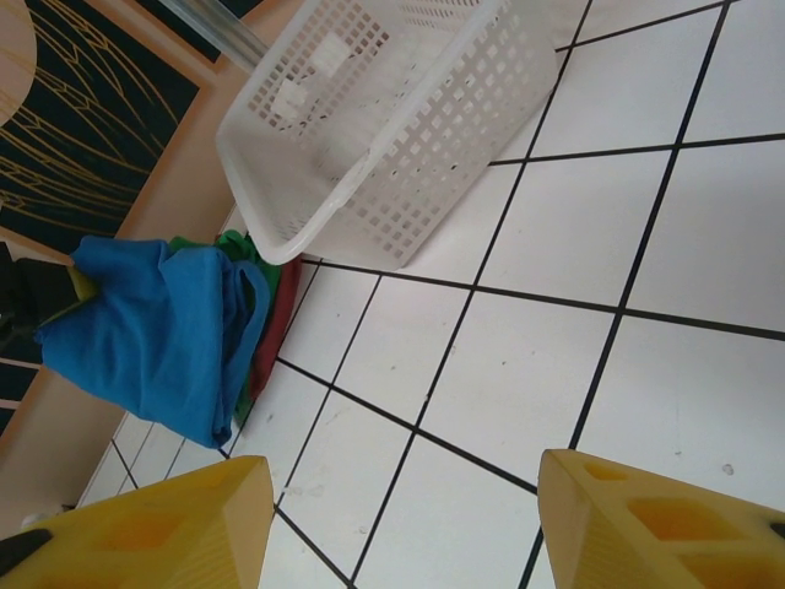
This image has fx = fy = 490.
For alignment with the blue cloth at (x=164, y=342), would you move the gripper left or right?
=> left
Question for the scene: gripper goes 70 cm ahead in its facing direction — is the blue cloth at (x=164, y=342) still beyond it? True or false?
=> false
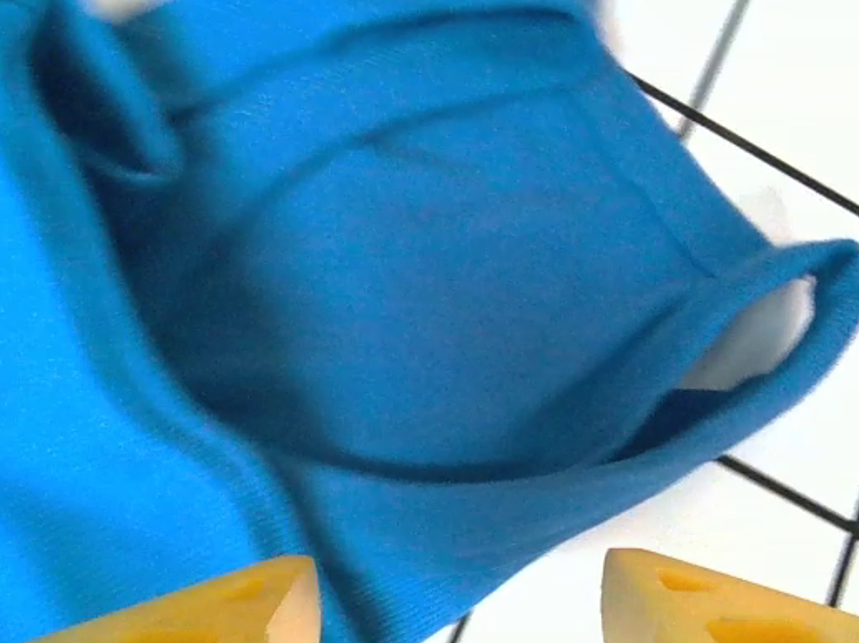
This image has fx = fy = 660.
For alignment with the blue cloth at (x=328, y=260), would you move the gripper left or right?
=> left
Question for the scene: gripper goes 5 cm ahead in its facing direction — is the blue cloth at (x=328, y=260) still beyond it? True or false?
=> true
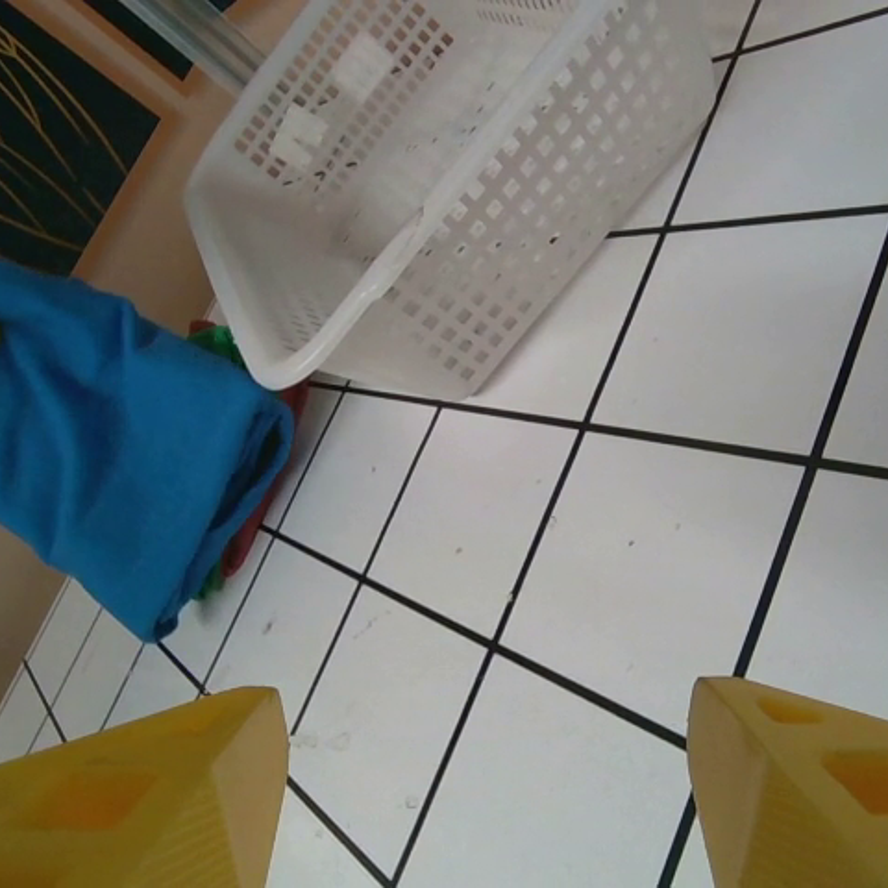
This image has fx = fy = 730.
For alignment with the blue cloth at (x=108, y=439), would you move the gripper left or right?
=> left
Question for the scene: gripper goes 45 cm ahead in its facing direction — is the blue cloth at (x=108, y=439) still beyond it? True or false?
=> false
